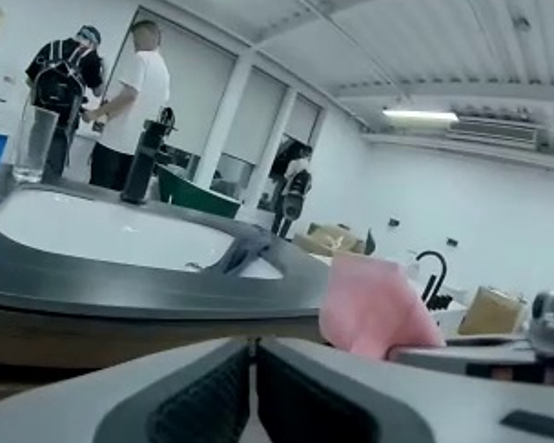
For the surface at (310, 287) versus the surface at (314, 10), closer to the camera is the surface at (310, 287).
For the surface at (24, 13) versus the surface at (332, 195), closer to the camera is the surface at (24, 13).
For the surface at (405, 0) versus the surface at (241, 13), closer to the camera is the surface at (405, 0).
